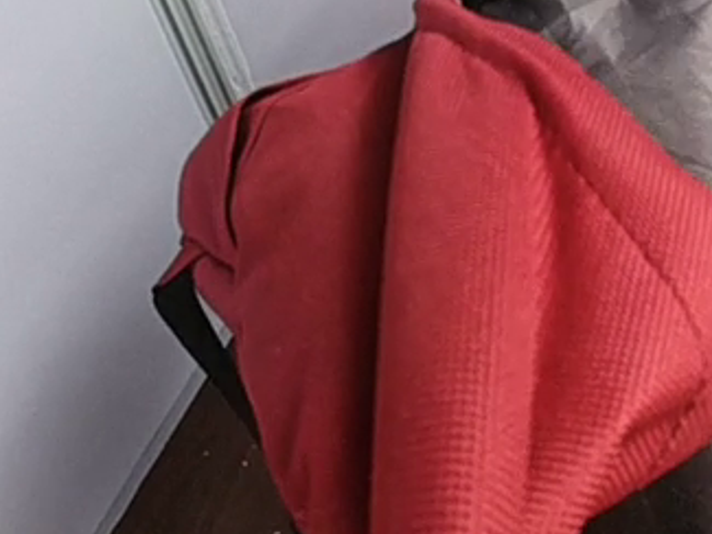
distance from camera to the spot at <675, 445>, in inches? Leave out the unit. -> 3.3
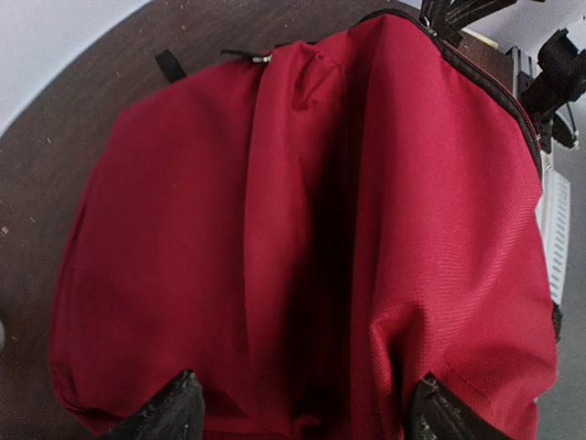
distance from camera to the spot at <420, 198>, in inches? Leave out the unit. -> 3.8
